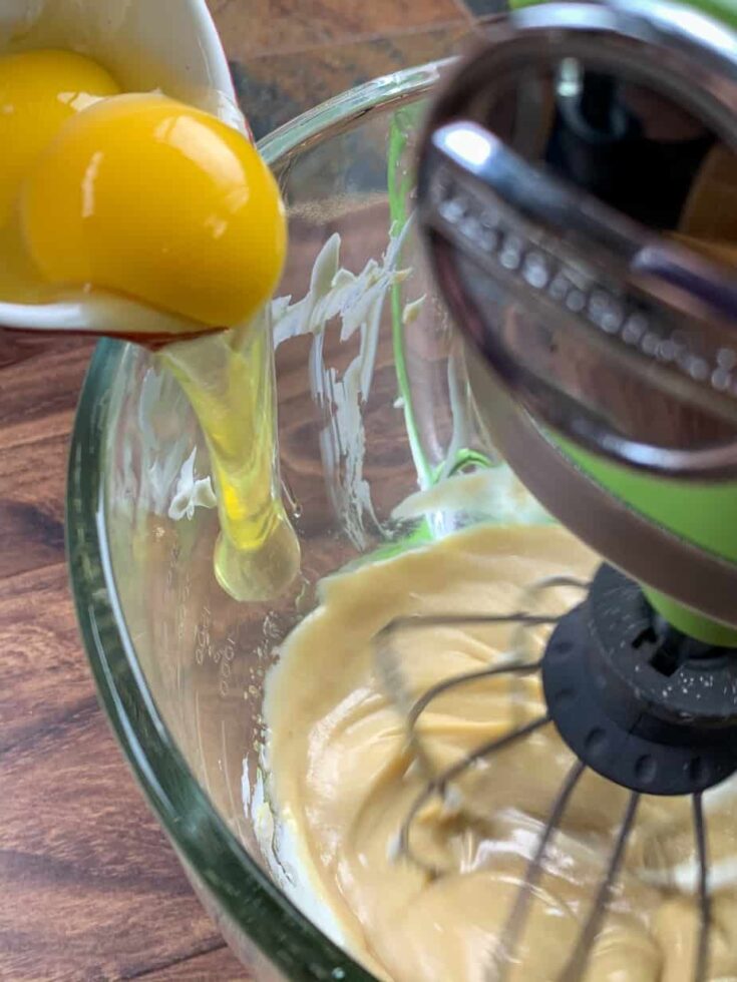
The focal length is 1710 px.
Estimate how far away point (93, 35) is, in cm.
28.7
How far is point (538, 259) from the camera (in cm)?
21.1
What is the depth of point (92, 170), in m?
0.26
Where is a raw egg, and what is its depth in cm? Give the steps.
Pixel: (157, 209)
Edges: (35, 165), (282, 256)
Span in pixels = √((282 − 35)² + (256 − 165)²) = 263 px
True span ≈ 4.0 cm
Depth = focal length × true span / span in pixels = 1710 × 4.0 / 263 = 26.0 cm
